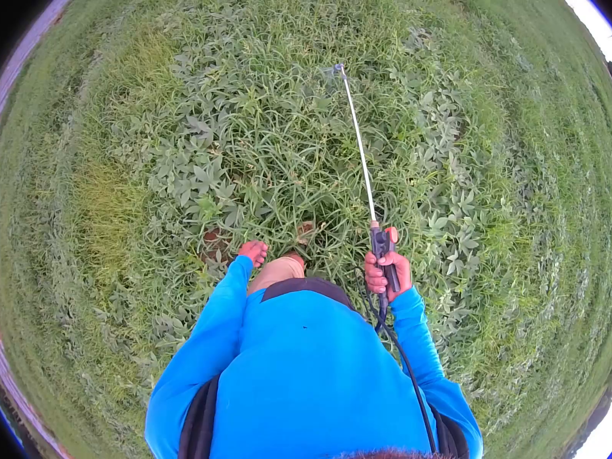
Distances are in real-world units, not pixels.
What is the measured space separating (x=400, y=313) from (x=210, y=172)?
94.1 centimetres

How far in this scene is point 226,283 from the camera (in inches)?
21.35

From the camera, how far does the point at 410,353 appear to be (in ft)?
1.291

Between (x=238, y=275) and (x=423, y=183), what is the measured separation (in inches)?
36.82

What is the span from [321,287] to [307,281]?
4.0 cm

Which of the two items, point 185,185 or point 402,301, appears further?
point 185,185

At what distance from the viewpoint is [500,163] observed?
3.562ft

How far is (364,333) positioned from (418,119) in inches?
43.75

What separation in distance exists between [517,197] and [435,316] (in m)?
1.184

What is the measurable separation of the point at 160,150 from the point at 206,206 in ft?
1.386

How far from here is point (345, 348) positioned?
0.290 m

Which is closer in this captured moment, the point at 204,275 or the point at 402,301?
the point at 402,301

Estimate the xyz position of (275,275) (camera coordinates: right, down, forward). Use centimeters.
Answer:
(-8.7, 12.9, 65.1)

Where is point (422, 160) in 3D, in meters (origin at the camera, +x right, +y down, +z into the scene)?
(0.590, -0.361, 1.055)

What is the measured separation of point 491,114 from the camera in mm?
1057

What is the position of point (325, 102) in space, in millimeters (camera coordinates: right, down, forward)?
(85, -624, 1025)

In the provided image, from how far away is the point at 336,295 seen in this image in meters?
0.567

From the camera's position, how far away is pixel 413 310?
0.431 metres

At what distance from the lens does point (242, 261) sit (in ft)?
2.049

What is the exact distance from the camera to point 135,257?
1.009 meters
